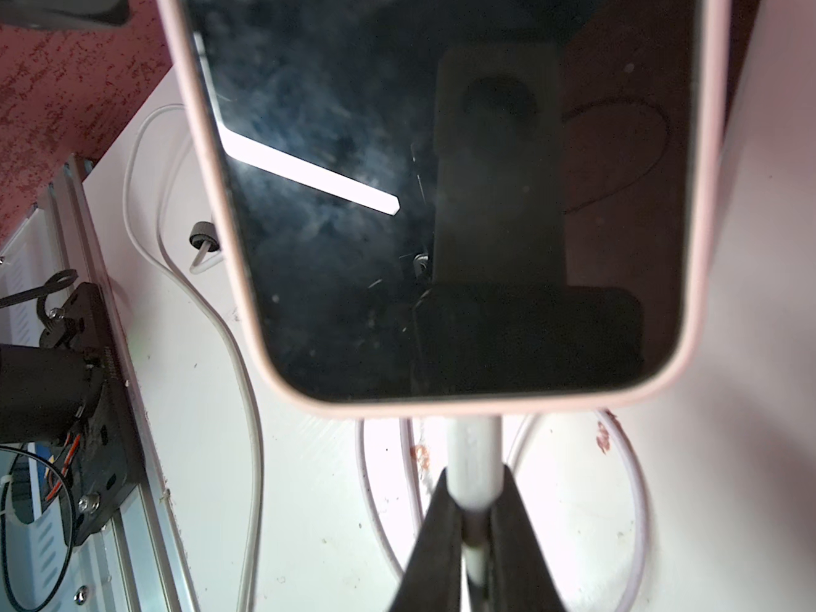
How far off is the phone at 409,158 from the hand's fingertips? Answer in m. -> approximately 0.073m
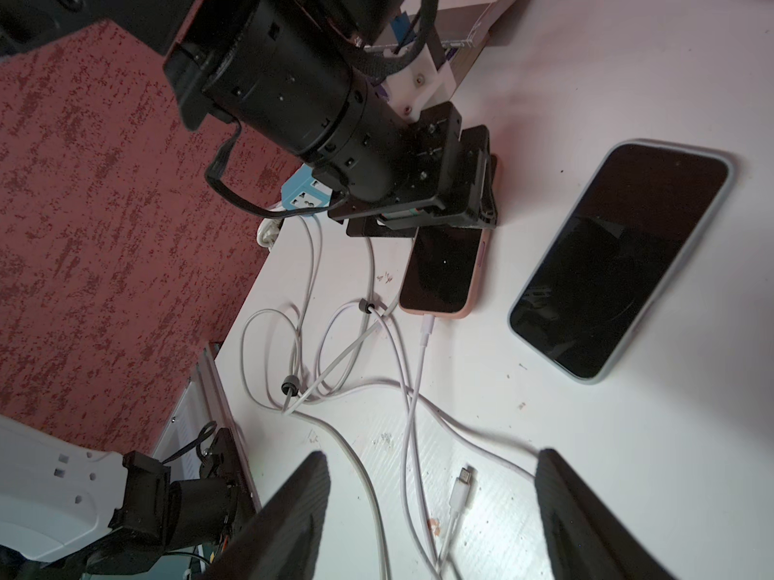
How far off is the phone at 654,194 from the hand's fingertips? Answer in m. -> approximately 0.214m
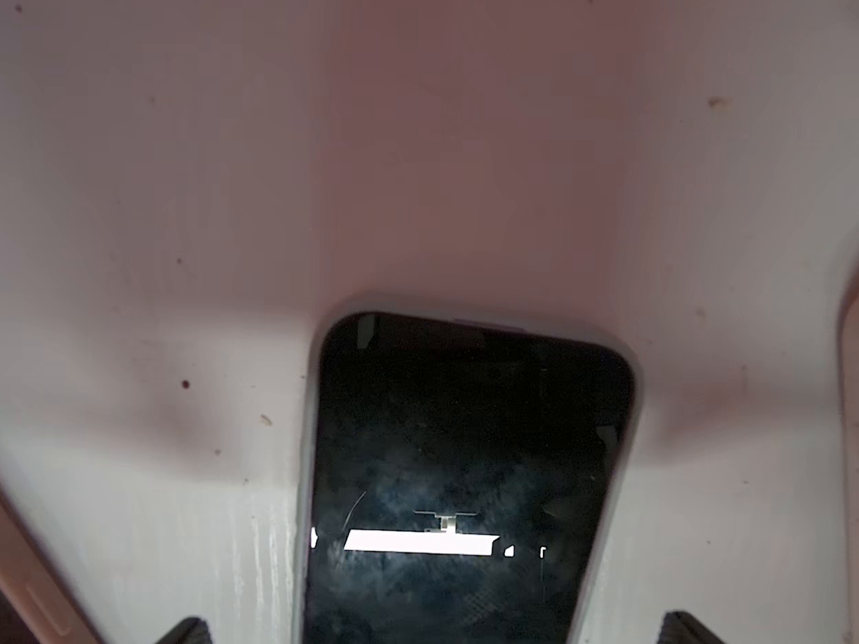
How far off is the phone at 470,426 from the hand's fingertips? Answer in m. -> approximately 0.043m
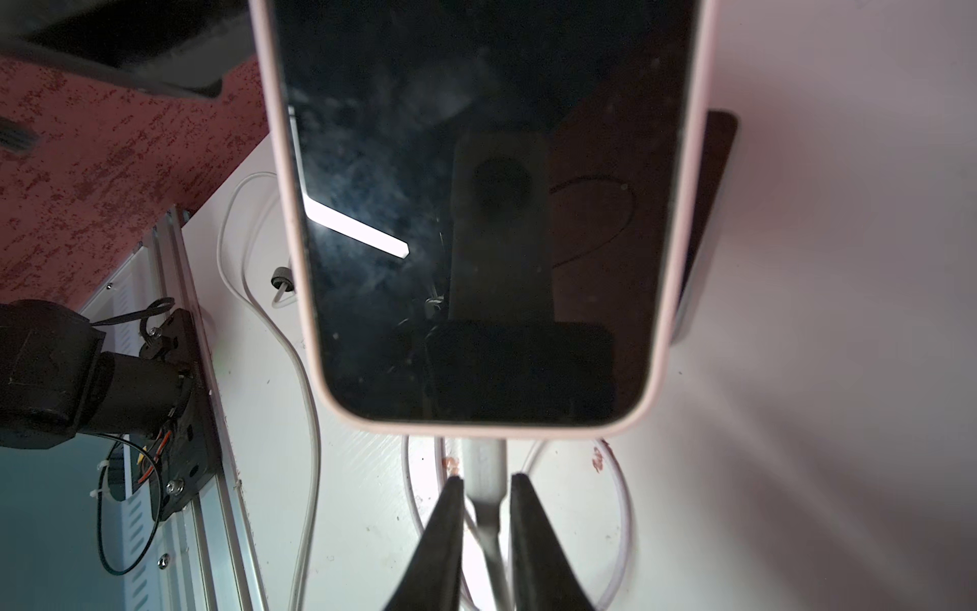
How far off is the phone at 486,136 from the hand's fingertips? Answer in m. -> approximately 0.085m
